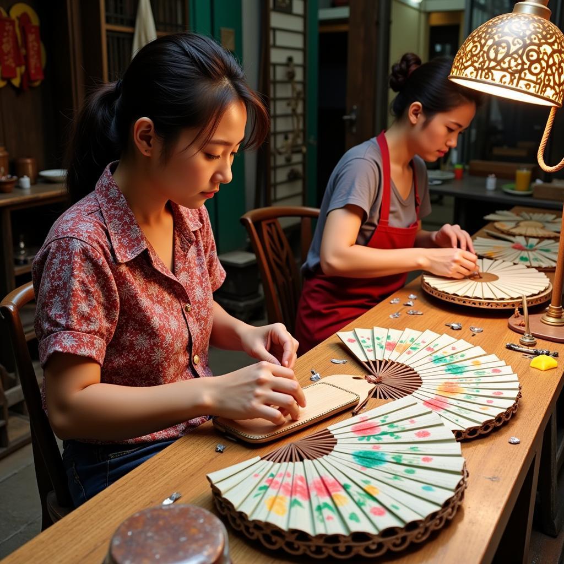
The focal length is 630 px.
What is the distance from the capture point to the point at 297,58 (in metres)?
5.04

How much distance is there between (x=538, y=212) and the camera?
284cm

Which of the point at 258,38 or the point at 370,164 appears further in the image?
the point at 258,38

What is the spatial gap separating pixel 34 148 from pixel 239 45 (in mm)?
1731

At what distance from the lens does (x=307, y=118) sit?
17.6 ft

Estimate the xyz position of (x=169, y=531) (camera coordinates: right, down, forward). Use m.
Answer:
(-0.11, 0.25, 0.63)

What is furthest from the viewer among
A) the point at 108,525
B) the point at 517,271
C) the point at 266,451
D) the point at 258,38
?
the point at 258,38

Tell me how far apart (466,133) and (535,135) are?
1.94ft

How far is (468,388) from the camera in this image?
3.84 feet

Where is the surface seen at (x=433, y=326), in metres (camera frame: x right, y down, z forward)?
(0.38, 0.11, 1.57)

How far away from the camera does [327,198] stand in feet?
7.02

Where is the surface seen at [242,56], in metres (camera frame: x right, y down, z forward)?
(-0.28, -1.56, 4.34)

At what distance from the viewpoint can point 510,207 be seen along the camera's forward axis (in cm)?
377

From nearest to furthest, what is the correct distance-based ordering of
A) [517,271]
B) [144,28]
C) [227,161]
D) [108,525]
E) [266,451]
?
[108,525] → [266,451] → [227,161] → [517,271] → [144,28]

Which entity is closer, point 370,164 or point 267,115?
point 267,115

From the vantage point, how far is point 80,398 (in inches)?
41.5

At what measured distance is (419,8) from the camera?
576cm

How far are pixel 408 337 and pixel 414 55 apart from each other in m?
1.16

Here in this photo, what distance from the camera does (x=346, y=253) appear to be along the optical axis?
1.91 m

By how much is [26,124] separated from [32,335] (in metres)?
1.10

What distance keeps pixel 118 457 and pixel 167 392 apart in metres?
0.22

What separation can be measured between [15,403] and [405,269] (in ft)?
6.41
